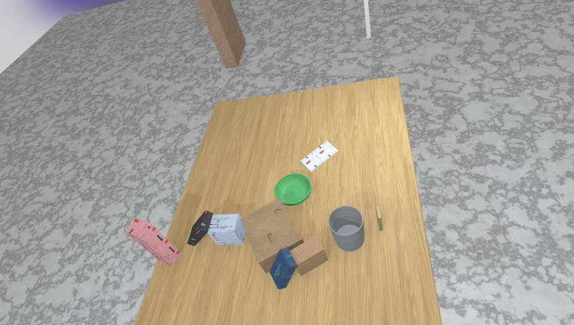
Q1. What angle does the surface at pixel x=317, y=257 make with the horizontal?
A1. about 89 degrees

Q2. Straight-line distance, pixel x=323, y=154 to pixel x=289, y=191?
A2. about 165 mm

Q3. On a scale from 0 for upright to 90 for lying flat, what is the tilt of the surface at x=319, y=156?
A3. about 75 degrees

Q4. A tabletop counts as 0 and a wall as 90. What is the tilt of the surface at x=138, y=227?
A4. about 0 degrees

